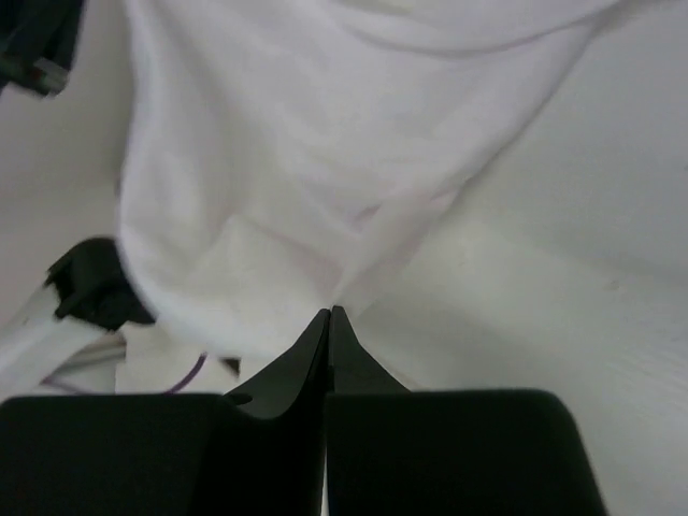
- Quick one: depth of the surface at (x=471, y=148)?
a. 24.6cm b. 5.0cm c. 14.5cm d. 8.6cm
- a. 24.6cm
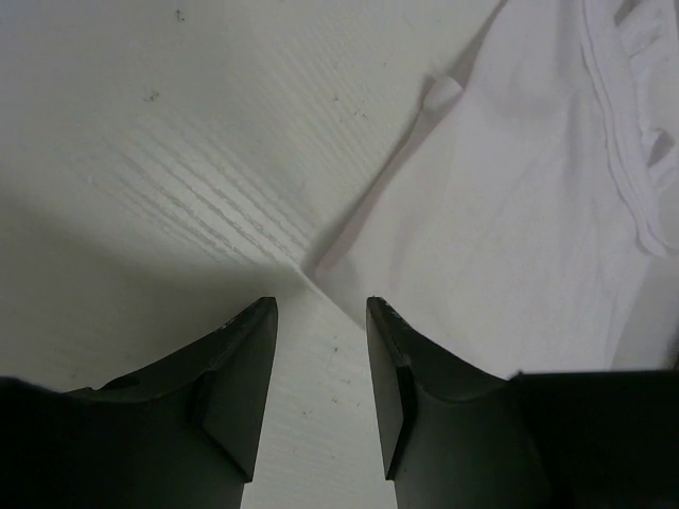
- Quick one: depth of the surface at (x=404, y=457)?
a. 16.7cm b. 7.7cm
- b. 7.7cm
